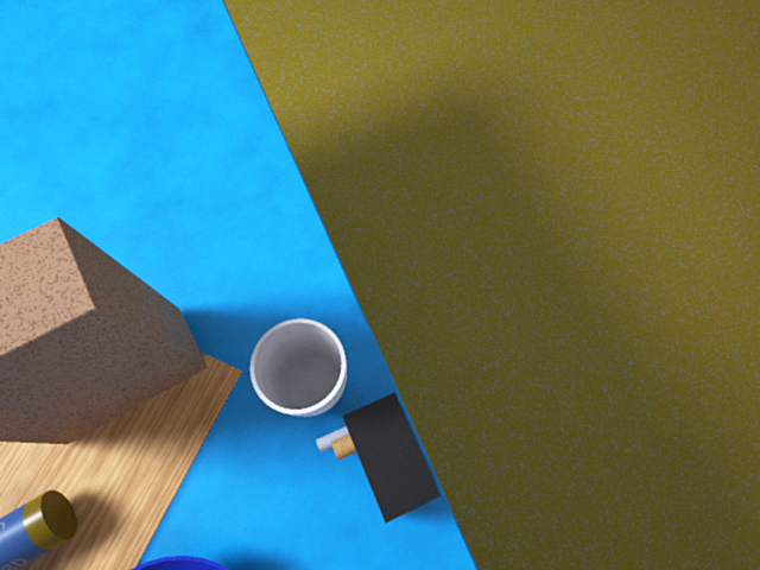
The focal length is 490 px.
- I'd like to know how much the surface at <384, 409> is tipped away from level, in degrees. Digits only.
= 0
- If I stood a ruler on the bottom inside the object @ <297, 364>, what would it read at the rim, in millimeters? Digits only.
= 100
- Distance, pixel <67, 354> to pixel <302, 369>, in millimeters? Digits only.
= 212
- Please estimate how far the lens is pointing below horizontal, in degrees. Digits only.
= 71
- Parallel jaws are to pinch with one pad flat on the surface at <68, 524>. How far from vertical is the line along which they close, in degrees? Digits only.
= 90
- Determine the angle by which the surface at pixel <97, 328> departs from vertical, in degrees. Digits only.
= 0
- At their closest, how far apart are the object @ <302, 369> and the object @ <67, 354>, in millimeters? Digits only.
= 69
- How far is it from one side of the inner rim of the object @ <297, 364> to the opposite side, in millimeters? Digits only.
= 69
